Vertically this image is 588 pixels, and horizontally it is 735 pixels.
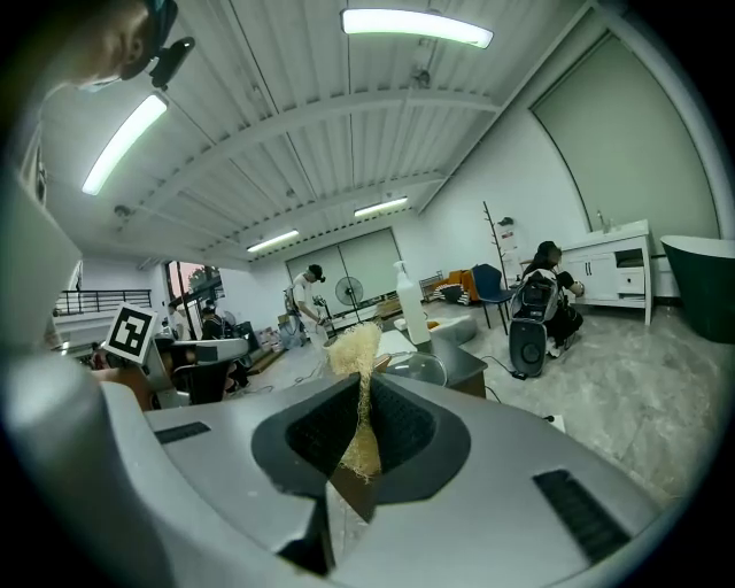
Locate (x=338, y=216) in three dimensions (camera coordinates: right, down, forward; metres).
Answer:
(-0.706, -1.822, 4.106)

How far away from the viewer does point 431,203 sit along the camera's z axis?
14.044ft

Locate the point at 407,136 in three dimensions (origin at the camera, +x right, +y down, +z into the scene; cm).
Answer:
(59.8, -226.2, 202.7)

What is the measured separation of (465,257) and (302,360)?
13.990 feet

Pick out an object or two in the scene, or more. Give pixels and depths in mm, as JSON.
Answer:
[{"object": "lid", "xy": [419, 369], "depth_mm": 444}, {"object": "scrubber", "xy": [354, 346], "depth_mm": 129}]

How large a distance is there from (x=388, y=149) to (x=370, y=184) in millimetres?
934

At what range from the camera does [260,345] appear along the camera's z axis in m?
4.500

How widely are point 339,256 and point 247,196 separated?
112.55 inches

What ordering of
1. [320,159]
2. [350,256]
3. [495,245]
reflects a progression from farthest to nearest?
[350,256], [495,245], [320,159]

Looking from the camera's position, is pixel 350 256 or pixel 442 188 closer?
pixel 442 188

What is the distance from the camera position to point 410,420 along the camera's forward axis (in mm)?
67

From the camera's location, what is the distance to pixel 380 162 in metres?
2.551

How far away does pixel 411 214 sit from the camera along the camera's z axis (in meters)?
4.825

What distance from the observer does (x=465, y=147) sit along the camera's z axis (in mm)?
2288

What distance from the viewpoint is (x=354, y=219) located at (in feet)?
15.255

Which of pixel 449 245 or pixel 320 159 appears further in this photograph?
pixel 449 245

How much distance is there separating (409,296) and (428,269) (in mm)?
4559

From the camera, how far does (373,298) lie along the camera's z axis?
15.858ft
